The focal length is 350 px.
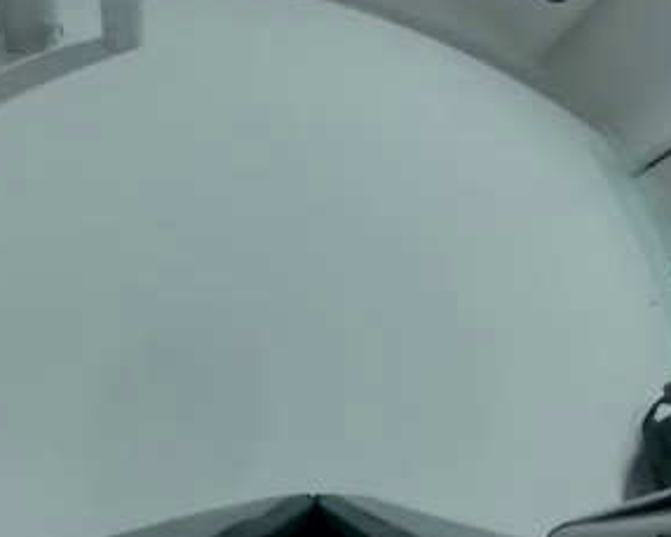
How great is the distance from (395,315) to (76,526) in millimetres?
550

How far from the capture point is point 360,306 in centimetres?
57.4

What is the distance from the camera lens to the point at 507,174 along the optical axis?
3.361ft

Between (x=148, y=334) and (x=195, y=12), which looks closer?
(x=148, y=334)

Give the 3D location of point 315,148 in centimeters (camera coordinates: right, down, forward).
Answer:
(-3.9, -24.6, 71.7)

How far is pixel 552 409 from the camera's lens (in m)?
0.656

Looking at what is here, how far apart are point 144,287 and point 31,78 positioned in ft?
1.807

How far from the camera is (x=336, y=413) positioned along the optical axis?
0.469 meters

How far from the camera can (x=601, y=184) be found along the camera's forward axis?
1.477m

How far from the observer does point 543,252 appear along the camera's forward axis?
90.8 centimetres

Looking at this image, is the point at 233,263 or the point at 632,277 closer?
the point at 233,263

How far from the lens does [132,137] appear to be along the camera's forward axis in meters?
0.560

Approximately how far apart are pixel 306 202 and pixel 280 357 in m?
0.290

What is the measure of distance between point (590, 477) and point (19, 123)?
136.0 centimetres

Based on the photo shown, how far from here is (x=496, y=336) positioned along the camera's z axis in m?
0.676

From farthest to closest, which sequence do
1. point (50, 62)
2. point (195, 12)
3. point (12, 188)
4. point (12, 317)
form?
point (195, 12)
point (50, 62)
point (12, 188)
point (12, 317)

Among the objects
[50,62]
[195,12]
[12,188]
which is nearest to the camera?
[12,188]

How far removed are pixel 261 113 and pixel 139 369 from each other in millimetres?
556

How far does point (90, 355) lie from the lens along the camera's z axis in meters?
0.375

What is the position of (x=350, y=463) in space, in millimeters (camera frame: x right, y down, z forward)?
(24, 268, 441)

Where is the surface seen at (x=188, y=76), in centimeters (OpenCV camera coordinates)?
(-30.4, -42.1, 69.0)

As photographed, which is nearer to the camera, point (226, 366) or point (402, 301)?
point (226, 366)

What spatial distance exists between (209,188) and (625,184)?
7.253 feet
